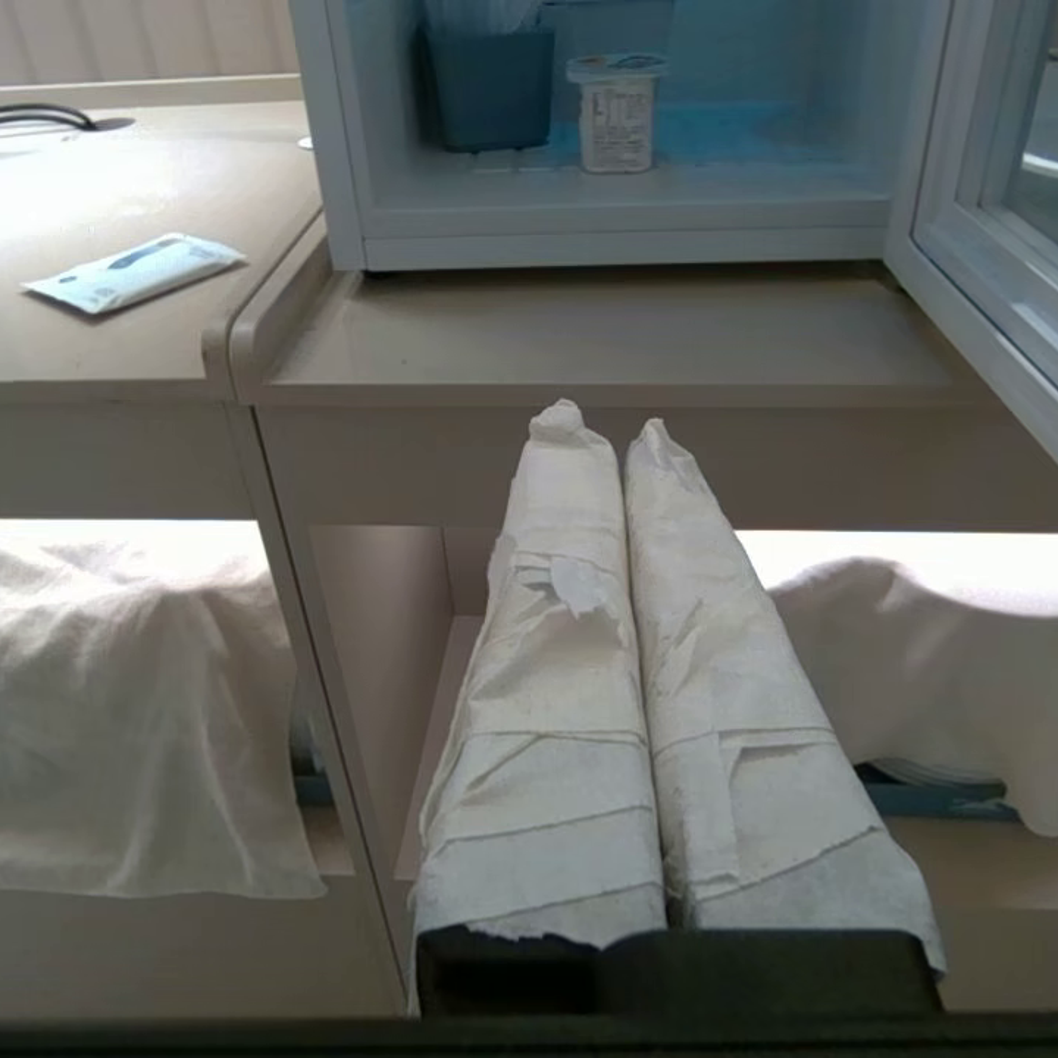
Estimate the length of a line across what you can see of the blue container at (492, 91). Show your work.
Real size: about 8.2 cm
Edges: (431, 94), (550, 89)
Size in the image = sqrt((550 - 431)^2 + (94 - 89)^2) = 119 px
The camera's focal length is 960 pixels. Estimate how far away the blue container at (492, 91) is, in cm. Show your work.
Distance from the camera = focal length * real size / size in the image = 960 * 8.2 / 119 = 66.2 cm
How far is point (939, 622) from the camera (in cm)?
74.0
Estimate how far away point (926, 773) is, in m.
0.846
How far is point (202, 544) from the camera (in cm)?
86.7
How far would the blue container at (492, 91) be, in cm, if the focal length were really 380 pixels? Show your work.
Distance from the camera = focal length * real size / size in the image = 380 * 8.2 / 119 = 26.2 cm
